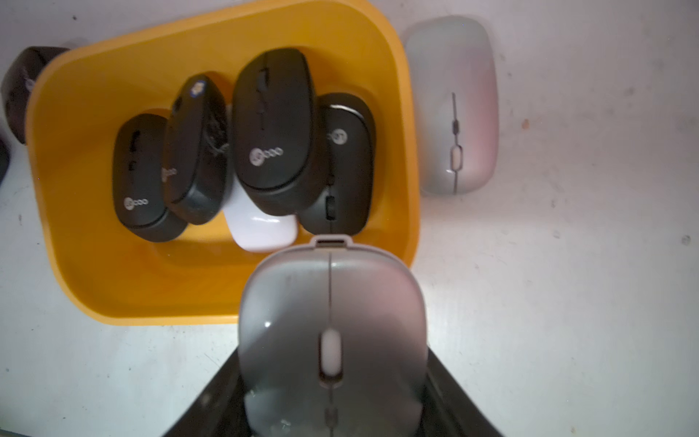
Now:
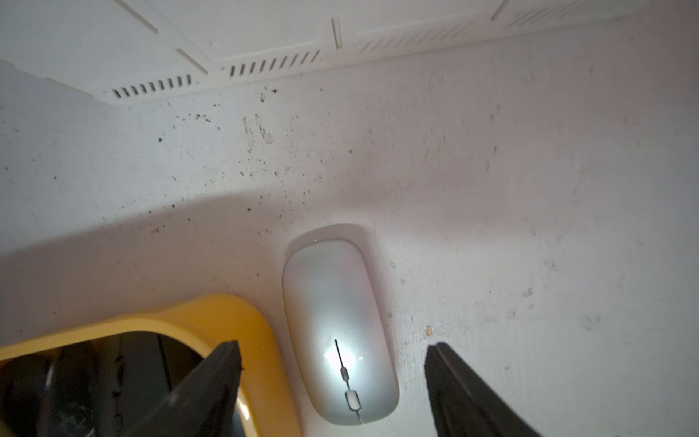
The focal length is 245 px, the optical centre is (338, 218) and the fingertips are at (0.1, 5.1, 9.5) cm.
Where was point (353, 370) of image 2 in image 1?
[463, 127]
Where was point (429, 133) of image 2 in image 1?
out of view
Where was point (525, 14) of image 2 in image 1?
out of view
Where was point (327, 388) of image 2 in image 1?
[432, 144]
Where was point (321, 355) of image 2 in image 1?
[434, 109]
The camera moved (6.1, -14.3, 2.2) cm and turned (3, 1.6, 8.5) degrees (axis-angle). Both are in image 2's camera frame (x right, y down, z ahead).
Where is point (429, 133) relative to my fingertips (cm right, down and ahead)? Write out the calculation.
Match in image 1: out of view, so can't triangulate
Estimated depth ≈ 15.5 cm
Right of the camera ≈ 5.8 cm
Down from the camera ≈ -5.0 cm
From the fingertips = (right, down, depth) - fingertips = (5.8, -5.0, 15.5) - (0.1, 5.1, 9.5) = (5.7, -10.1, 6.0) cm
Is that point where the fingertips would close? no
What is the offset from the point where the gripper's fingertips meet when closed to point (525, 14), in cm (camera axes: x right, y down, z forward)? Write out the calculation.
Match in image 1: out of view, so can't triangulate
Estimated depth ≈ 13.0 cm
Right of the camera ≈ 10.0 cm
Down from the camera ≈ -10.1 cm
From the fingertips = (right, down, depth) - fingertips = (10.0, -10.1, 13.0) - (0.1, 5.1, 9.5) = (9.9, -15.2, 3.5) cm
Is that point where the fingertips would close? no
